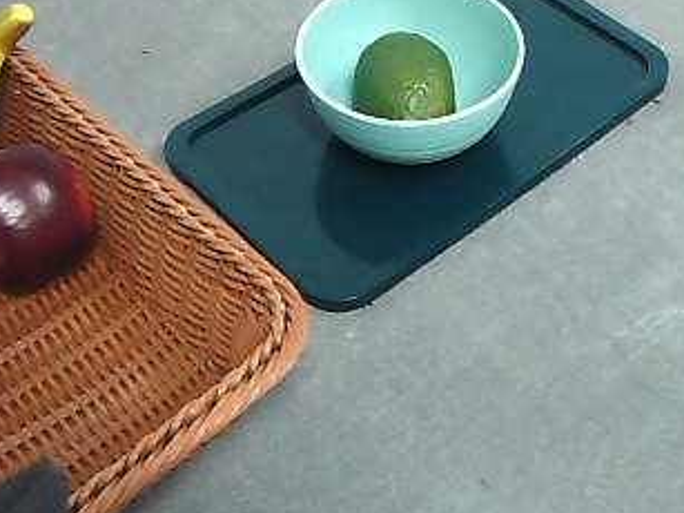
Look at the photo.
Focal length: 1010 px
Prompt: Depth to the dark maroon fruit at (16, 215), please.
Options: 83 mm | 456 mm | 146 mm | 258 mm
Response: 456 mm

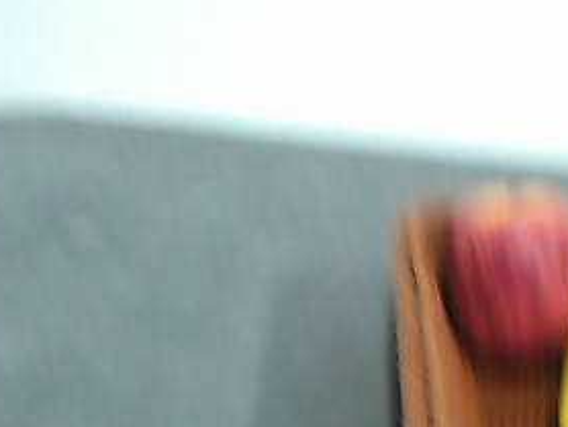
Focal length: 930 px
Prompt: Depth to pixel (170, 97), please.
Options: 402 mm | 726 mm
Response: 726 mm

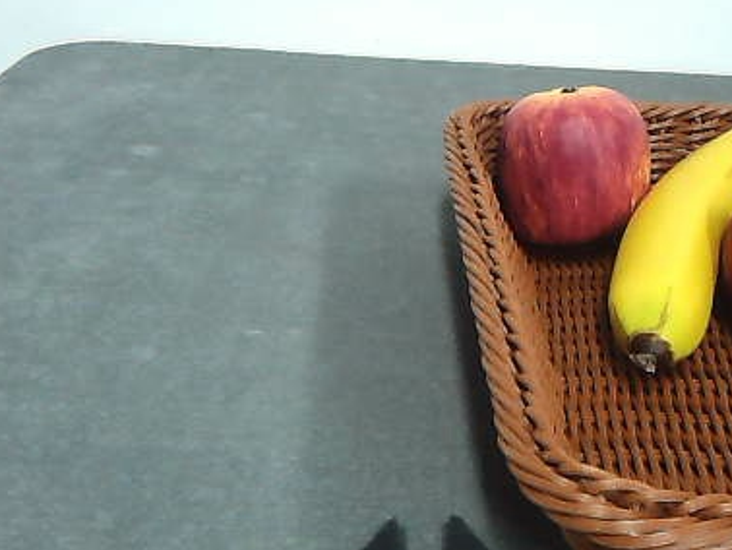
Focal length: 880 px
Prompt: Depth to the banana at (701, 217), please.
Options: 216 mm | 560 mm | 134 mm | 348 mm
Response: 348 mm

